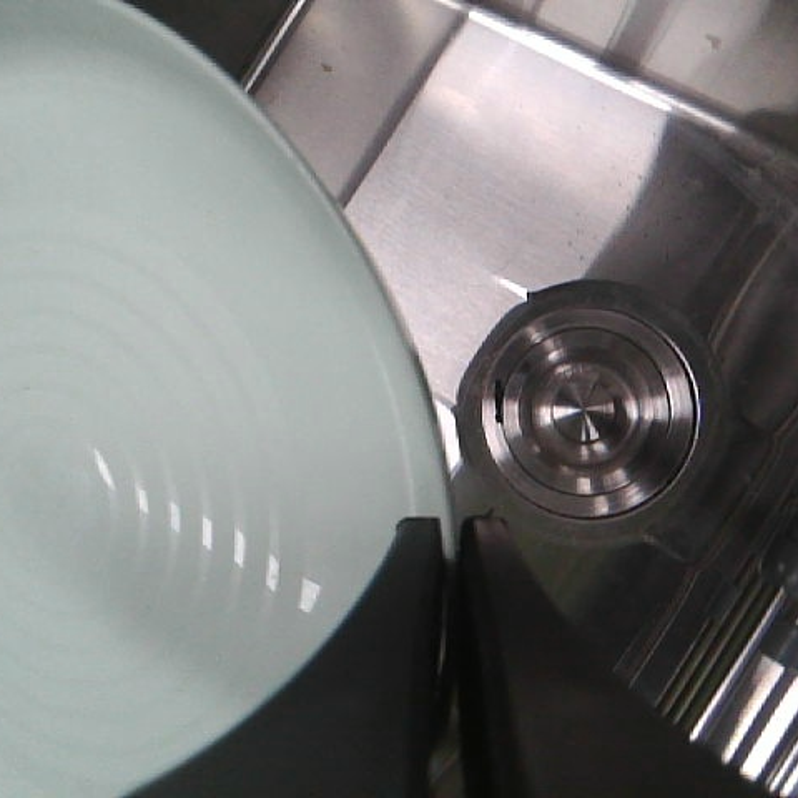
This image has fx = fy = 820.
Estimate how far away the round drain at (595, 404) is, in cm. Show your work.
Physical span ≈ 12.1 cm
Edge pixels: (488, 336), (687, 464)
Span in the image = √((687 − 488)² + (464 − 336)²) = 237 px
Depth = focal length × physical span / span in the image = 820 × 12.1 / 237 = 41.9 cm
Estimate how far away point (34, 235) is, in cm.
15.0
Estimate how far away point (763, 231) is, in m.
0.408
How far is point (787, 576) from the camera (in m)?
0.210
